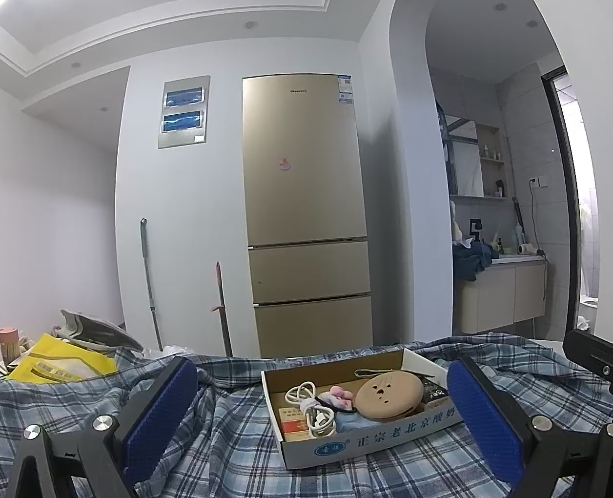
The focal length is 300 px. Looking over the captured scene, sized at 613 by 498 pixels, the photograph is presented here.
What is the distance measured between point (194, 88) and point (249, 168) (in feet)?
3.276

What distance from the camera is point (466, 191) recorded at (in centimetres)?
186.3

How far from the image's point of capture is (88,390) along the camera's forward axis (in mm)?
316

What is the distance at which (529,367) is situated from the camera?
0.337 metres

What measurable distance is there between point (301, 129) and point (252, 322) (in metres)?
1.122

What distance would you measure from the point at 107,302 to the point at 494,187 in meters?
3.970

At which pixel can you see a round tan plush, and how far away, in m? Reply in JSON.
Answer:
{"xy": [387, 398], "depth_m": 0.299}

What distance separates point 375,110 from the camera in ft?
5.634

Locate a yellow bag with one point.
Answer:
(62, 361)

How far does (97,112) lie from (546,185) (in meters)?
3.917

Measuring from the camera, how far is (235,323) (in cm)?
173.3

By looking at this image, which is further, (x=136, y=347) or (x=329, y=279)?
(x=329, y=279)

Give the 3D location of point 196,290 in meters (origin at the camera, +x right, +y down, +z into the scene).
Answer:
(-0.663, 0.243, 1.716)

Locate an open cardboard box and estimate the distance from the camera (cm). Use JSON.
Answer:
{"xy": [373, 440], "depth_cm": 25.3}

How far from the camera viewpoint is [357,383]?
0.427 metres

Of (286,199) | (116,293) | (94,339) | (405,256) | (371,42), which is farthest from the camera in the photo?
(116,293)

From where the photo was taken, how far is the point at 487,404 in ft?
0.235

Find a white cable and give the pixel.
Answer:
(310, 405)

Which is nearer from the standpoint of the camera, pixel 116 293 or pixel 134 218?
pixel 134 218

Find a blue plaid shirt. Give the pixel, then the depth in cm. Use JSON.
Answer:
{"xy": [245, 480], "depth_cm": 22.6}

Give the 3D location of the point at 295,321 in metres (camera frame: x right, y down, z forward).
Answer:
(-0.051, 0.316, 1.279)

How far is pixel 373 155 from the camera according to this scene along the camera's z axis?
1830 millimetres

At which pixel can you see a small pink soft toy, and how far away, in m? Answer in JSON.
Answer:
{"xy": [340, 396], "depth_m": 0.327}
